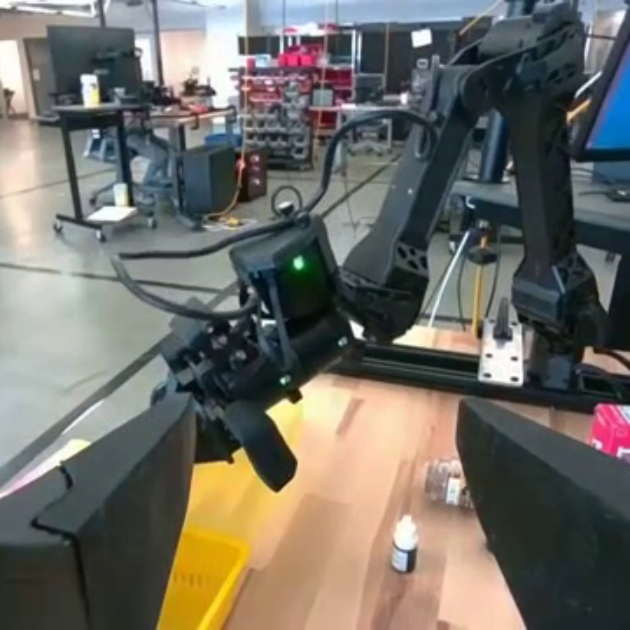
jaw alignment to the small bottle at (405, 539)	88 mm right / 251 mm down
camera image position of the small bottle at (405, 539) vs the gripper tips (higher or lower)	lower
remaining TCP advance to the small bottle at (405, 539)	254 mm
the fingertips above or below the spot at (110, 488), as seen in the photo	above
